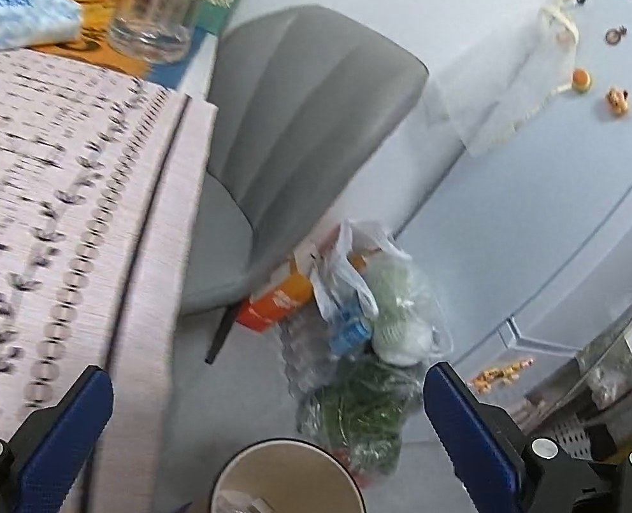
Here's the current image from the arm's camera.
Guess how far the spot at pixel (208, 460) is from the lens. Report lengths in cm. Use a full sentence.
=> The distance from the camera to the spot at pixel (208, 460) is 87.4cm.
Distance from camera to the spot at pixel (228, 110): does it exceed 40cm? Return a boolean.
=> True
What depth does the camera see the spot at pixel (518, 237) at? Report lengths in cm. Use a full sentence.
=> Relative to the camera, the spot at pixel (518, 237) sits at a depth of 84.1cm.
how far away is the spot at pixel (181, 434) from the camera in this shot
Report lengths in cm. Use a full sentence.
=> From the lens, the spot at pixel (181, 434) is about 88.5cm away.
